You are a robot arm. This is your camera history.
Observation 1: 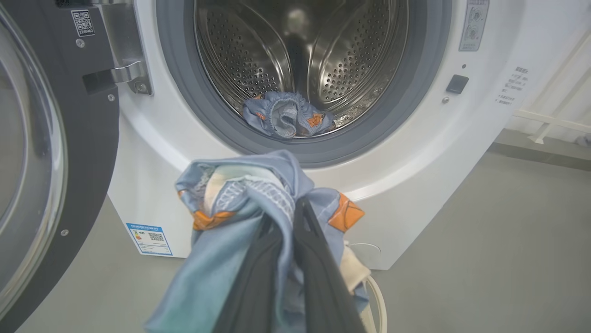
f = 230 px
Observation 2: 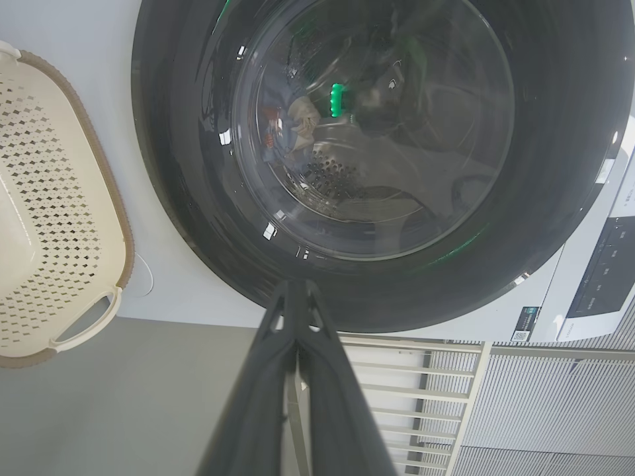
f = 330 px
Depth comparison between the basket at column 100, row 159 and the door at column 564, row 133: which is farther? Depth comparison of the basket at column 100, row 159 and the door at column 564, row 133: the farther is the basket.
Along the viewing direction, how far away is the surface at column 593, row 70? The estimated depth of the surface at column 593, row 70 from the camera is 252 millimeters.
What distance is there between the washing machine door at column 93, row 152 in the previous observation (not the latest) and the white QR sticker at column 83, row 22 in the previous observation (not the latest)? The Euclidean distance from the washing machine door at column 93, row 152 in the previous observation (not the latest) to the white QR sticker at column 83, row 22 in the previous observation (not the latest) measures 119 millimeters.
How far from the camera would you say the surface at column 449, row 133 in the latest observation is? The photo places the surface at column 449, row 133 in the latest observation at a depth of 329 millimeters.
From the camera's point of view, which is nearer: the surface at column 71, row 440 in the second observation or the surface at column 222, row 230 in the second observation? The nearer to the camera, of the surface at column 71, row 440 in the second observation and the surface at column 222, row 230 in the second observation, is the surface at column 222, row 230 in the second observation.
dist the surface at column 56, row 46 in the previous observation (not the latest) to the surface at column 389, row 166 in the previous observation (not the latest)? The estimated distance from the surface at column 389, row 166 in the previous observation (not the latest) to the surface at column 56, row 46 in the previous observation (not the latest) is 394 millimeters.
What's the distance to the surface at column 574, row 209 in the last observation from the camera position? The distance between the lens and the surface at column 574, row 209 in the last observation is 298 millimeters.
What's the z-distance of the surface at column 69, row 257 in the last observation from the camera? In camera coordinates, the surface at column 69, row 257 in the last observation has a depth of 426 millimeters.
